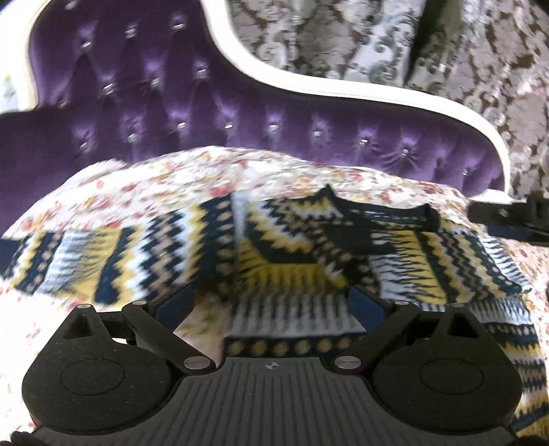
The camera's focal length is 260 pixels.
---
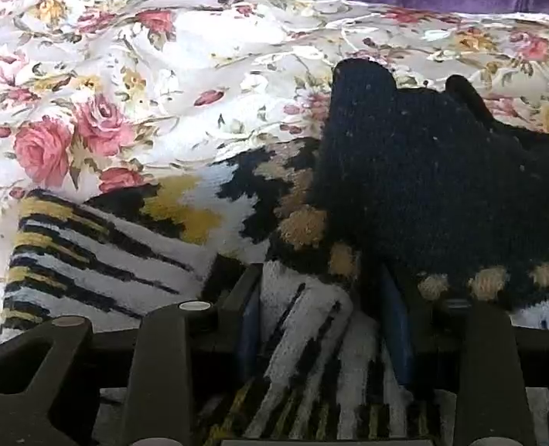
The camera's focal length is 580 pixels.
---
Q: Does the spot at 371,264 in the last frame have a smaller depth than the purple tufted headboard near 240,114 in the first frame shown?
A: Yes.
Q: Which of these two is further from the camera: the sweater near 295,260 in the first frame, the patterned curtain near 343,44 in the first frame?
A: patterned curtain
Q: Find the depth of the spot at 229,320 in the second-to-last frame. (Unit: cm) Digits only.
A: 17.9
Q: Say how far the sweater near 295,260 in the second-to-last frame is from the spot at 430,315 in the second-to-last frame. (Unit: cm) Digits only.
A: 16.3
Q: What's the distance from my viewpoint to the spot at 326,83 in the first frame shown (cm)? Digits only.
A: 43.7
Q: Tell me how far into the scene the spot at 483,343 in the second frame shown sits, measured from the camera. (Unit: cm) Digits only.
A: 8.6
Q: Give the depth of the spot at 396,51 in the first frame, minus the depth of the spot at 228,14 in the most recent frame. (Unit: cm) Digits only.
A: 9.7
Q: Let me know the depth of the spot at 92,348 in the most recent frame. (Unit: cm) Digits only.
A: 9.1
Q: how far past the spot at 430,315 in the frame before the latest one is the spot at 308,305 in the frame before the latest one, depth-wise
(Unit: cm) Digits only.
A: 11.7
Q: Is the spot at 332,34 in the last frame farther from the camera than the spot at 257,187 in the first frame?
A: No.
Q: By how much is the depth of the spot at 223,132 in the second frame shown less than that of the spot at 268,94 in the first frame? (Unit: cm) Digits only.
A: 24.4
